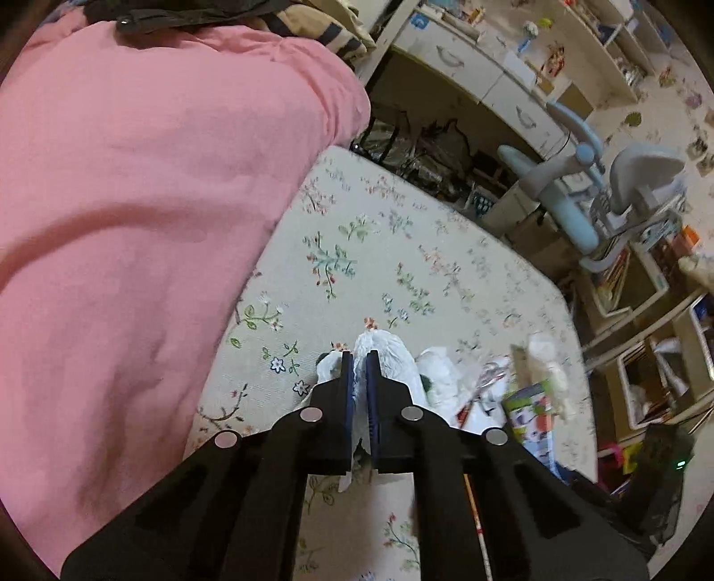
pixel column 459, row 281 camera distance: 0.269 meters
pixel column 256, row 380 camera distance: 0.128 meters
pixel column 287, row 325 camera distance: 0.154 meters
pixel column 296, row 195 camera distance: 0.218 meters
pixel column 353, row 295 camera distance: 0.191 meters
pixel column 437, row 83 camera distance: 1.149 meters
